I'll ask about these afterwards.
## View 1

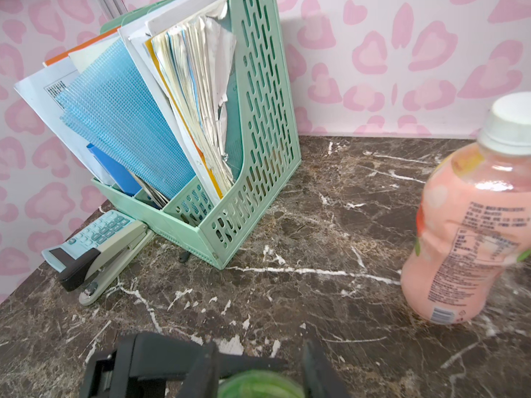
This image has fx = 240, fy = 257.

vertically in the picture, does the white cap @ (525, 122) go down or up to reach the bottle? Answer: down
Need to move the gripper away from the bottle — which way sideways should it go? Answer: left
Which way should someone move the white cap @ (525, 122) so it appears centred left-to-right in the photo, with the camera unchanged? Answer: left
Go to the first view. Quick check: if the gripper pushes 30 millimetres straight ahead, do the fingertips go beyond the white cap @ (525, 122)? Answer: no
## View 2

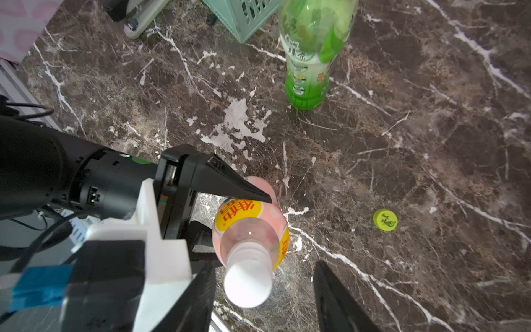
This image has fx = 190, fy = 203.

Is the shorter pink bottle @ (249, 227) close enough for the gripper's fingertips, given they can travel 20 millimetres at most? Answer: no
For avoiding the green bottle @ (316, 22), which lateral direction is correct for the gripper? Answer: left
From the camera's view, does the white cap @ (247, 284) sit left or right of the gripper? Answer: left
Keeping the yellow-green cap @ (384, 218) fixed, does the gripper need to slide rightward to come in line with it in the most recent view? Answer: yes
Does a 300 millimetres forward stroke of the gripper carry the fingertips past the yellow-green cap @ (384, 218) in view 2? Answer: yes
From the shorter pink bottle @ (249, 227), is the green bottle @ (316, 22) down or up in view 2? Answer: up
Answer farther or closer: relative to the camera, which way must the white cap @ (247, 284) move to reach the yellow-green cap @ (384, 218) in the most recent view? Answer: farther
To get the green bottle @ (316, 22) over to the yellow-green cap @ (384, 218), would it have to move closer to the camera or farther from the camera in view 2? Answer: farther
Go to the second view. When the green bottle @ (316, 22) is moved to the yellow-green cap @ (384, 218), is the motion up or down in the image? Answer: down
